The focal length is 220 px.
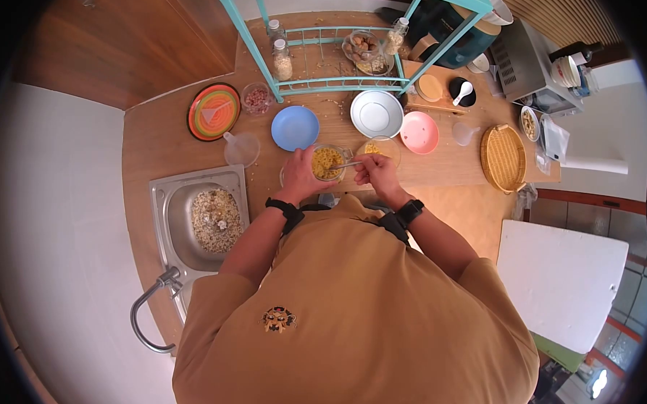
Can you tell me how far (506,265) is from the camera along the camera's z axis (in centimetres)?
162.6

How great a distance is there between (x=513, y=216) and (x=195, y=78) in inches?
111.12

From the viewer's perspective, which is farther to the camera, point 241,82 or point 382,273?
point 241,82

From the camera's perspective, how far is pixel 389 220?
446 mm

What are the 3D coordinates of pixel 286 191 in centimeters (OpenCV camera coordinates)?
(-8.6, -2.5, 52.4)

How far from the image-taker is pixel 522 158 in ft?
2.308

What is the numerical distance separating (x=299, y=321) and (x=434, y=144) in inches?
27.53

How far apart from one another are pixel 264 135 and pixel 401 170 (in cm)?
45.0

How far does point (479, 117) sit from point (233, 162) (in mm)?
938

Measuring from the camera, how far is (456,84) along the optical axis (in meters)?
0.623

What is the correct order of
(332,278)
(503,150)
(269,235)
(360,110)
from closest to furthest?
1. (332,278)
2. (269,235)
3. (360,110)
4. (503,150)

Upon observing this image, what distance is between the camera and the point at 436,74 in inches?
24.99

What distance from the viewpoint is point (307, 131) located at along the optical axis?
657 mm

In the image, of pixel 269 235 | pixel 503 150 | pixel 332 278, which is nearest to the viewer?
pixel 332 278

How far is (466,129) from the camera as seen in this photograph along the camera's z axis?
2.265 feet

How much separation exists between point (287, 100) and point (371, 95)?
26.6 centimetres

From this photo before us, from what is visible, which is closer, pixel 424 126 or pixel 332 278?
pixel 332 278

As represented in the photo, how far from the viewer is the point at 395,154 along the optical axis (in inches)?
26.55

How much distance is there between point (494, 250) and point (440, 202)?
955 millimetres

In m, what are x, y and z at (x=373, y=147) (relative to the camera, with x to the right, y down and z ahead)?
(0.153, -0.168, 0.666)

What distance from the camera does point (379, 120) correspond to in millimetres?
654

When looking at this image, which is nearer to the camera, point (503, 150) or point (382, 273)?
point (382, 273)

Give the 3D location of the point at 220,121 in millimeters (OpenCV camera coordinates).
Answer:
(-346, -271, 658)
